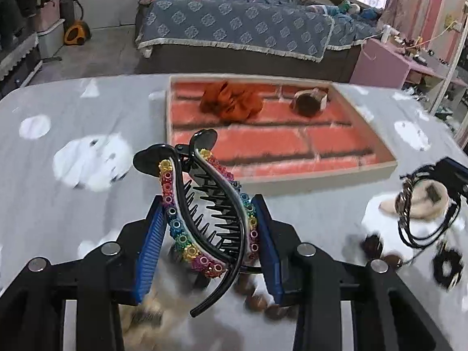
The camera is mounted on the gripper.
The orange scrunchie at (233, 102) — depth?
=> Roughly 39 cm
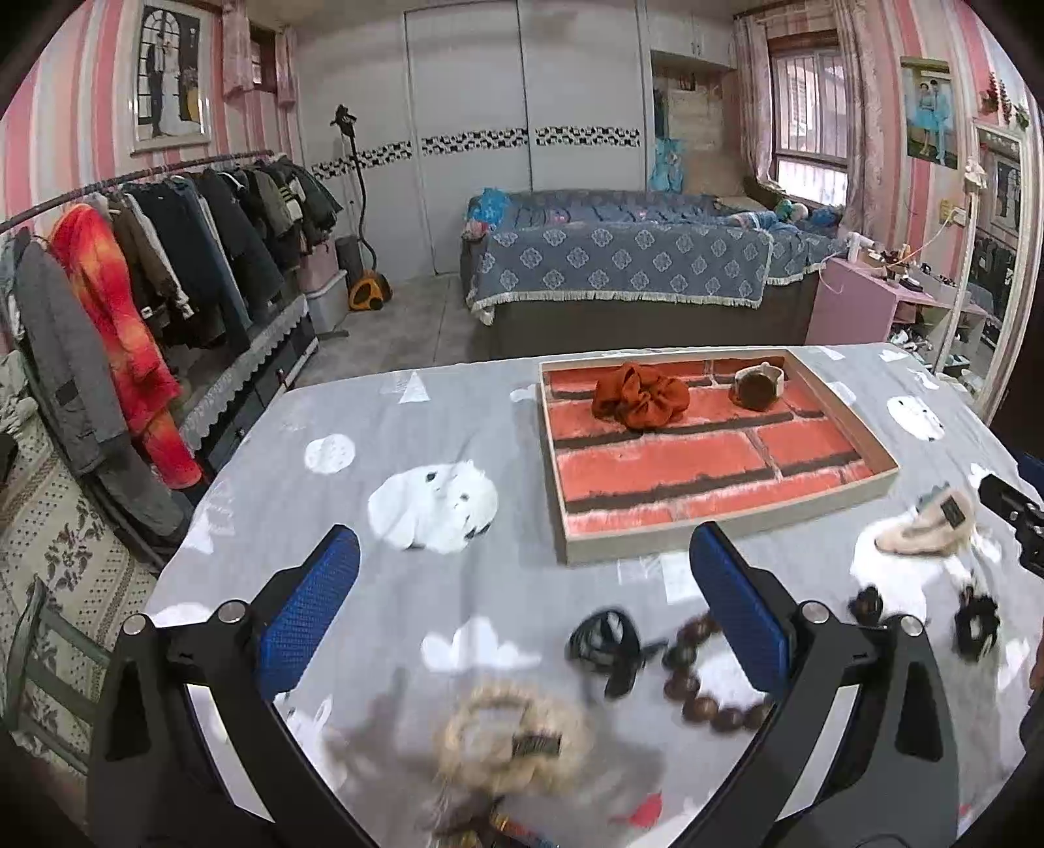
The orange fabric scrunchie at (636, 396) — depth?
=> Roughly 38 cm
